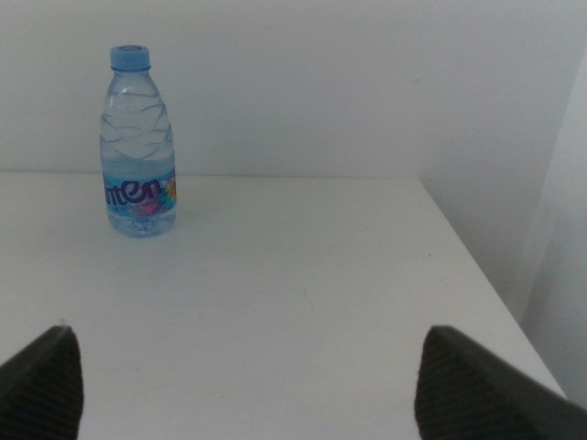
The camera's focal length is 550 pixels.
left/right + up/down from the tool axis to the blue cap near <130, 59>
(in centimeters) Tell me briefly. Slide 8.3 cm left and 4.1 cm up.
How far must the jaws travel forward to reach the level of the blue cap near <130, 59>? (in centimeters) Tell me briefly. Approx. 37.7 cm.
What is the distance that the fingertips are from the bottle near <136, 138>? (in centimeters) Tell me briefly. 38.0 cm away.
